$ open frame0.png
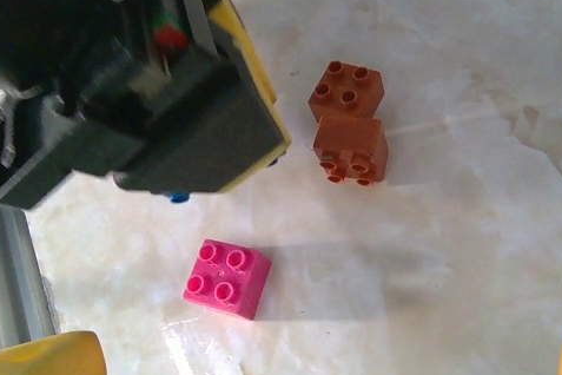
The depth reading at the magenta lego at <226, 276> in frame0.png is 23cm.
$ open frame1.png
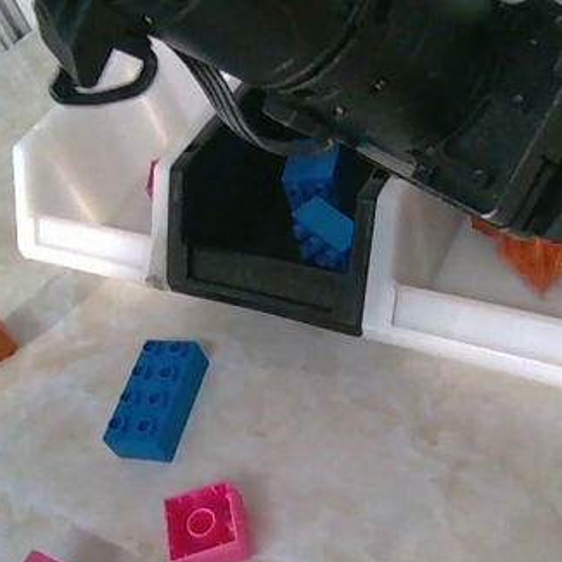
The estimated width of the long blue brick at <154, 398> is 4cm.
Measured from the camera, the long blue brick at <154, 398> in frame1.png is 35cm away.
